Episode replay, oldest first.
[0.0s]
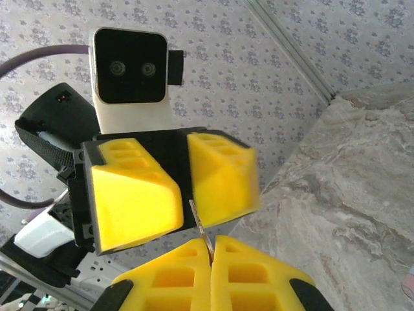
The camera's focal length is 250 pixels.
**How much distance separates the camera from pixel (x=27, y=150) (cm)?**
Maybe 66.0 centimetres.

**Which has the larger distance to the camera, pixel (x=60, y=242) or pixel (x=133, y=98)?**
The more distant is pixel (x=60, y=242).

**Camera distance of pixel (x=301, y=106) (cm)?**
Looks like 90.5 centimetres.

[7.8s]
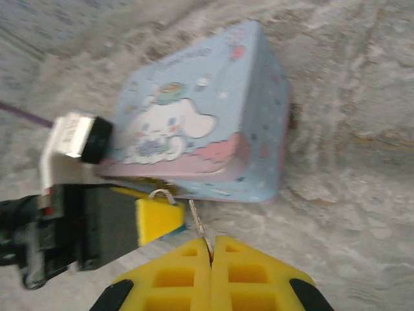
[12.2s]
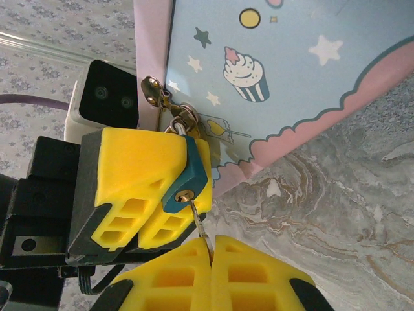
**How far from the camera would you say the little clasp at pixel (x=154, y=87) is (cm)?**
About 11.4 centimetres.

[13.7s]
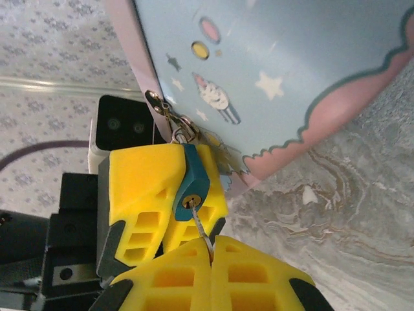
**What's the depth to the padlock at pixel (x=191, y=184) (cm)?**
Roughly 9.8 centimetres from the viewpoint.

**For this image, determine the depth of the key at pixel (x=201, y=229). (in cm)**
Depth: 9.6 centimetres.

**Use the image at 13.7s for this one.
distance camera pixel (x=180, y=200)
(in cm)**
It's about 10.1 centimetres away.

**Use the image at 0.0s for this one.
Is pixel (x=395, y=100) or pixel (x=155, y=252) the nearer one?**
Looks like pixel (x=395, y=100).

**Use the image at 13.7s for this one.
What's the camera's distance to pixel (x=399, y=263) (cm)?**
Looks like 15.3 centimetres.

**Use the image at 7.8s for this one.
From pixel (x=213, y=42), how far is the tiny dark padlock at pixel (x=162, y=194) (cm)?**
Estimated: 13.5 centimetres.

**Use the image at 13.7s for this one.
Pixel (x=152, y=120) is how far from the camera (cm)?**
I'd say 19.5 centimetres.

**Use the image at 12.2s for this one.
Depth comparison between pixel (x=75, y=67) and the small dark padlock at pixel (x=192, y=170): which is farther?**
Pixel (x=75, y=67) is further.

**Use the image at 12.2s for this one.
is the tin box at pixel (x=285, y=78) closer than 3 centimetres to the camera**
No.

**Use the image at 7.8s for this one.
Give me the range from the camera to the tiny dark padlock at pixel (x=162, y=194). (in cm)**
Approximately 22.3 centimetres.

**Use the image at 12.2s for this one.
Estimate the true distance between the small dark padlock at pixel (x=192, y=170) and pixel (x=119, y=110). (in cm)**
My estimate is 10.2 centimetres.

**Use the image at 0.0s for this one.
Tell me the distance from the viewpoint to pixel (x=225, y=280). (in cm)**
About 6.4 centimetres.

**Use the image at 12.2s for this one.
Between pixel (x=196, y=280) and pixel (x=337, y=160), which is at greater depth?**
That would be pixel (x=337, y=160).

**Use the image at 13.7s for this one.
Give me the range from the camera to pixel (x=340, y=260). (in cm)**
Estimated at 19.9 centimetres.

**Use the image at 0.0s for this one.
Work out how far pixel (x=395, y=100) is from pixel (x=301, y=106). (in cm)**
Looks like 30.9 centimetres.

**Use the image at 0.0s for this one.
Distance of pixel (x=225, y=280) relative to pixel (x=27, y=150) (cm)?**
Roughly 76.8 centimetres in a straight line.

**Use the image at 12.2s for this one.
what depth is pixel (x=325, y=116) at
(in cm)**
Maybe 6.8 centimetres.

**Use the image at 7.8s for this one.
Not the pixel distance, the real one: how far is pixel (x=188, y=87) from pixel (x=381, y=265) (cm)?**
Best guess: 19.1 centimetres.

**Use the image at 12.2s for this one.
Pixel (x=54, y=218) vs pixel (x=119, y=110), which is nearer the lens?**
Pixel (x=54, y=218) is closest.

